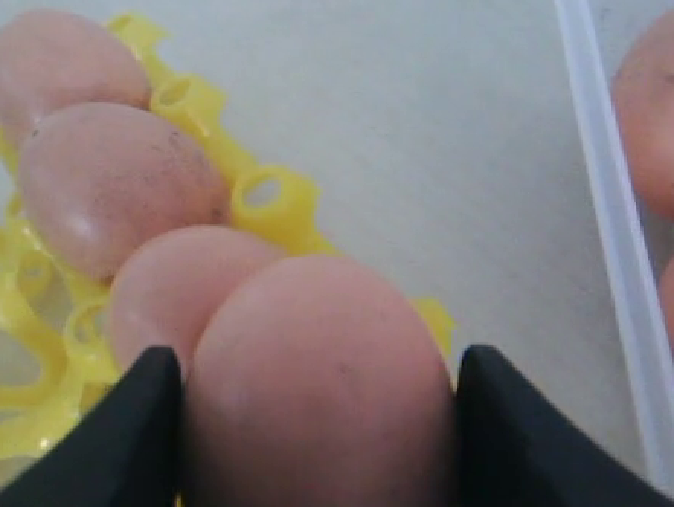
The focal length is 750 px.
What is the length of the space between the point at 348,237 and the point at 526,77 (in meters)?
0.073

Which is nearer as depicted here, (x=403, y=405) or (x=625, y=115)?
(x=403, y=405)

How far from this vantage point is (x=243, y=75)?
0.866 ft

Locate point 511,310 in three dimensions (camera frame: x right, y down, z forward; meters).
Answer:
(0.044, 0.014, 0.193)

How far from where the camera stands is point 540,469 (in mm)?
85

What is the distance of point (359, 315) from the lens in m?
0.103

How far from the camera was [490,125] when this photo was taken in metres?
0.222

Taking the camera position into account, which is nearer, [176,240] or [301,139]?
[176,240]

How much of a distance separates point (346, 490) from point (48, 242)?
111 millimetres

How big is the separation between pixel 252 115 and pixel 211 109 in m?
0.050

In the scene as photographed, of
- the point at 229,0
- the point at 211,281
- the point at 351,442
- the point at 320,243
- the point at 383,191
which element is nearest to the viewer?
the point at 351,442

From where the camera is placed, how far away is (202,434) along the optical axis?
0.333ft

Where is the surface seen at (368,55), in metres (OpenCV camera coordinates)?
(0.011, -0.067, 0.251)

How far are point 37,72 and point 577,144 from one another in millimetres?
146

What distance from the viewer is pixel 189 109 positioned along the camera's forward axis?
0.201m

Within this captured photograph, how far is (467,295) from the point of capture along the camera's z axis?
0.199m

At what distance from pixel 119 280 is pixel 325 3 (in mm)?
158

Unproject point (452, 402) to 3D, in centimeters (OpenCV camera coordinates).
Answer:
(1.6, 2.1, 11.0)

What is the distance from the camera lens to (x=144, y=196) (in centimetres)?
16.7

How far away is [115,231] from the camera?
167 millimetres

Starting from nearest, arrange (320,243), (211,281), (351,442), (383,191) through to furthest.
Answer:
1. (351,442)
2. (211,281)
3. (320,243)
4. (383,191)

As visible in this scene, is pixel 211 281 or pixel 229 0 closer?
pixel 211 281

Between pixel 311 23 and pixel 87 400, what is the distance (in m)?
0.155
